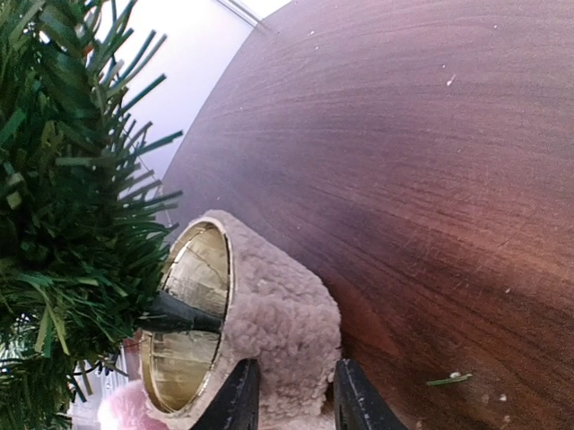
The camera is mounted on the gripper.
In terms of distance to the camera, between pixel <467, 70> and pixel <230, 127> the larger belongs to pixel <230, 127>.
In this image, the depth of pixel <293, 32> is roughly 399 millimeters.
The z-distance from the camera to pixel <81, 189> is 73 millimeters.
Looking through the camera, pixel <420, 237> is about 130 millimeters away.
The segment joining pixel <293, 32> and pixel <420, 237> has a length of 391 millimeters.
